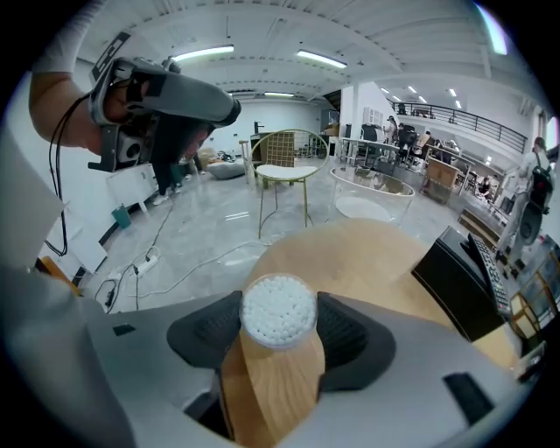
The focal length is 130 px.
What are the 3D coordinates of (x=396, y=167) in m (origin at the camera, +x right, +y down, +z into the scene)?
(2.914, -1.462, 2.460)

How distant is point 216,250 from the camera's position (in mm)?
906

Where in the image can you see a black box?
[459, 281]

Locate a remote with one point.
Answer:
[490, 267]

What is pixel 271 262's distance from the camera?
24.9 cm

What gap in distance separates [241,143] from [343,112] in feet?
14.26

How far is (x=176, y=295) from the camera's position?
1.982 feet

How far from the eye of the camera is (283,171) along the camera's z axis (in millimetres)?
876

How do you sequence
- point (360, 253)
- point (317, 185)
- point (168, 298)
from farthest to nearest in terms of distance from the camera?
point (317, 185)
point (168, 298)
point (360, 253)

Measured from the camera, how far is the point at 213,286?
26.63 inches

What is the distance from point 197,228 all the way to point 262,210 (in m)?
0.68

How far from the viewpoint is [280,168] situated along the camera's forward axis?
36.41 inches

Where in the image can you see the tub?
(278, 309)

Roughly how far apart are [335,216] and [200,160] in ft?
12.40

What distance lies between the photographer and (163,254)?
0.86 m

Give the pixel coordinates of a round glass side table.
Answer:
[376,197]

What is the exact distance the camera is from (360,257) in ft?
0.80

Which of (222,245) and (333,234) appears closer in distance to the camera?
(333,234)

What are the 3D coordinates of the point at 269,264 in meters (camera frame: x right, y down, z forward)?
(-0.019, 0.074, 0.245)

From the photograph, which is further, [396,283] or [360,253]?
[360,253]

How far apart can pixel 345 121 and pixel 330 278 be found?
5503 millimetres

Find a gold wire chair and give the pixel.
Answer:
(284,171)
